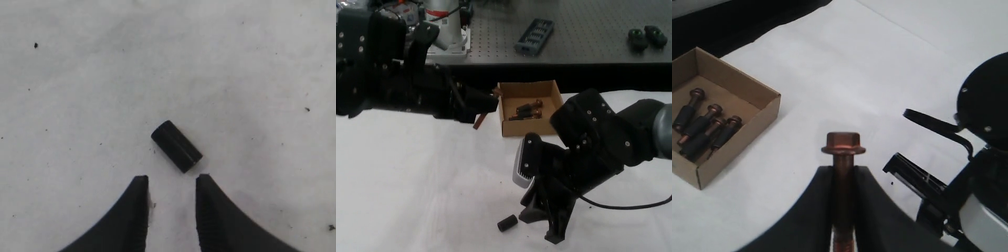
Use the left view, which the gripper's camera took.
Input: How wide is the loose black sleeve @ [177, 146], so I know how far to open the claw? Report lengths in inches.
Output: 0.7 inches.
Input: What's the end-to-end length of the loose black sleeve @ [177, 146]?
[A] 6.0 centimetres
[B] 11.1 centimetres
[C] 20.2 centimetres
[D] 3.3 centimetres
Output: [D] 3.3 centimetres
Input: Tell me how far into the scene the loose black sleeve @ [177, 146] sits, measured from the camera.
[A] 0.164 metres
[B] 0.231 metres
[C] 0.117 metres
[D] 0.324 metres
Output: [A] 0.164 metres
